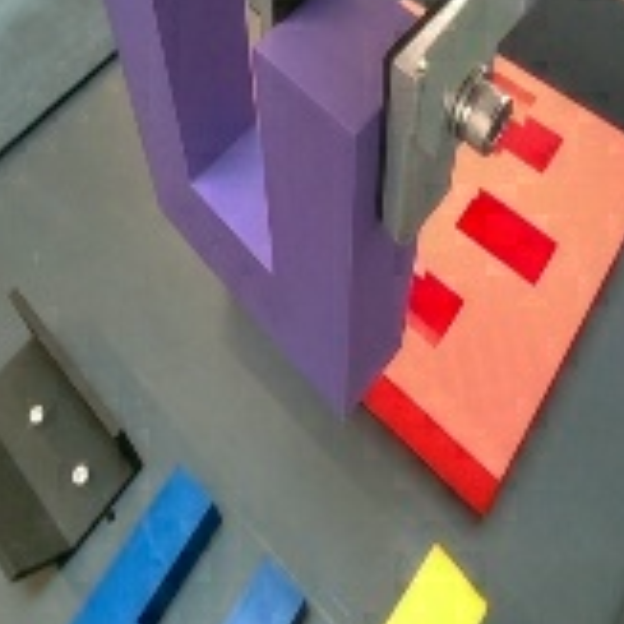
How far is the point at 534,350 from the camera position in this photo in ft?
1.195

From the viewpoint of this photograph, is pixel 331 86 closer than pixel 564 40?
Yes

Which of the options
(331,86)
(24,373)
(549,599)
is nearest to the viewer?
(331,86)

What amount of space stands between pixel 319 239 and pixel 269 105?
27 millimetres

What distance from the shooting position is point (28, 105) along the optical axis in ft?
1.753

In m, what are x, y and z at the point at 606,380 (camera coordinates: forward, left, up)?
(0.413, -0.205, -0.036)

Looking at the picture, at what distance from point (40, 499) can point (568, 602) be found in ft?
1.098

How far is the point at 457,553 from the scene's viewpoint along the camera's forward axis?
14.71 inches

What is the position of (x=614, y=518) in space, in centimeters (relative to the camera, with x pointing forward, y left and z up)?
(37.6, -19.1, -9.8)

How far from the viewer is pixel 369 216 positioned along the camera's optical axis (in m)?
0.132

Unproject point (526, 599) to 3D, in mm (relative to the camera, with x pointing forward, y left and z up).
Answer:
(361, -129, -129)

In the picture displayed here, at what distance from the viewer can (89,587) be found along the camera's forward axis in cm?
37.8

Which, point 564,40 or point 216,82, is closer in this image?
point 216,82

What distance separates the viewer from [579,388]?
0.412 metres

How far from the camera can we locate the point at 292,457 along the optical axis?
0.404 metres

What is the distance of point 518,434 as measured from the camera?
0.344 metres

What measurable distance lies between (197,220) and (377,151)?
0.317 feet

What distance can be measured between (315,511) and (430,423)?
8.9 cm

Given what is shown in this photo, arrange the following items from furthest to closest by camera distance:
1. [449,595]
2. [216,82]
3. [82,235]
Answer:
[82,235], [449,595], [216,82]

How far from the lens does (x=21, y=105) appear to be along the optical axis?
53.2 cm

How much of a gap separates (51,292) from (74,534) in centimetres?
15.3

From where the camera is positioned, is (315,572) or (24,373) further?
(24,373)

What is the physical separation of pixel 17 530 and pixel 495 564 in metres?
0.292
